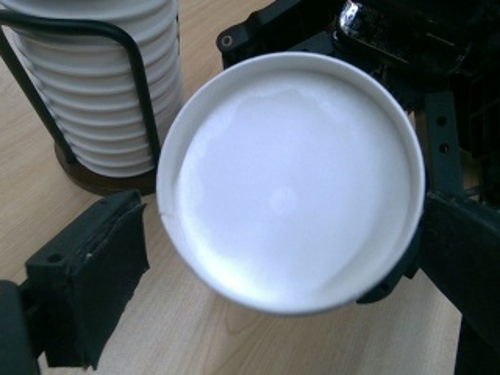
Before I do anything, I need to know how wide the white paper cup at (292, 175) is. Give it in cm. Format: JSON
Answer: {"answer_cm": 7}
